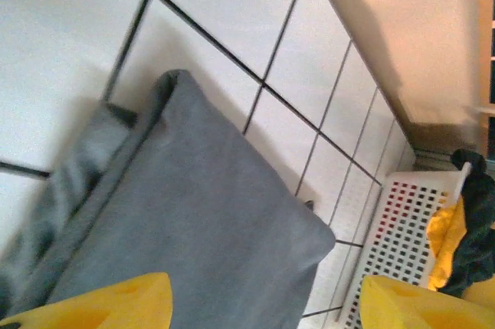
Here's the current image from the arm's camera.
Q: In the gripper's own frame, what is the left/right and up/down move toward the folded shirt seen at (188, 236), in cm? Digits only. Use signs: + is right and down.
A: [-4, 4]
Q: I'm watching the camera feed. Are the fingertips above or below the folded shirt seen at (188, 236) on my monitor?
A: below
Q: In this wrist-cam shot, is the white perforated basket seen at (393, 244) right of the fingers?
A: yep
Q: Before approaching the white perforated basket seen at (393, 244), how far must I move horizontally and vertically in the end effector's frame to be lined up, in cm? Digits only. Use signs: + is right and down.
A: [18, 22]
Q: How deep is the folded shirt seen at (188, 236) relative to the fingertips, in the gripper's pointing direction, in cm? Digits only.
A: 8
